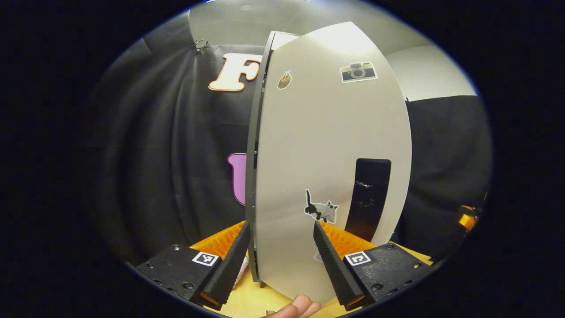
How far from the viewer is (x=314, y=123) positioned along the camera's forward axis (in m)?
0.187

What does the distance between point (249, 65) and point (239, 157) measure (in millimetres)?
542

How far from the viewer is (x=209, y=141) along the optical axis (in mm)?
555

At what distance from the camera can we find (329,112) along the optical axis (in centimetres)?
17.1

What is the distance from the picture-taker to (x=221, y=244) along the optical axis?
0.283 feet

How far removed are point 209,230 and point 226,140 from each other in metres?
0.509

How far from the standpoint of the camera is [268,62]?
27.4 centimetres

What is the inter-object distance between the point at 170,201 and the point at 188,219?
0.463 ft

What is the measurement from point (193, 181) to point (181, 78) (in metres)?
0.573

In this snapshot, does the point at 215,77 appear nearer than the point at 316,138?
No

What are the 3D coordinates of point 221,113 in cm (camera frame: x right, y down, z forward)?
(-26.7, -24.4, 55.4)

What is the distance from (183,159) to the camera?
507 mm

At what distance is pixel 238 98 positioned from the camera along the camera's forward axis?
22.17 inches

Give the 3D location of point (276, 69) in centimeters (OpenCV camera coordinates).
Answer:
(-1.1, -23.2, 25.1)

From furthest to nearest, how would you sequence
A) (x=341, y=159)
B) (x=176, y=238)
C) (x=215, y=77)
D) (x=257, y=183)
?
1. (x=215, y=77)
2. (x=176, y=238)
3. (x=257, y=183)
4. (x=341, y=159)

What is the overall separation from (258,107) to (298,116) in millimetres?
114

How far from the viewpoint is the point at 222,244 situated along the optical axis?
0.282ft

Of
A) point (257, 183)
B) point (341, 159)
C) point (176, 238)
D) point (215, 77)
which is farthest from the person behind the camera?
point (215, 77)

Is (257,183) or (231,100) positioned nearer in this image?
(257,183)

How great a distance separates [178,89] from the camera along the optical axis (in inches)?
17.26

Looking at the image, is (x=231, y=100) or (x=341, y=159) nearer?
(x=341, y=159)

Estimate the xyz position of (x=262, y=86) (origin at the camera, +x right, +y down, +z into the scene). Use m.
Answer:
(-0.044, -0.191, 0.274)

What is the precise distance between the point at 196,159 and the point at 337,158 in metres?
0.578
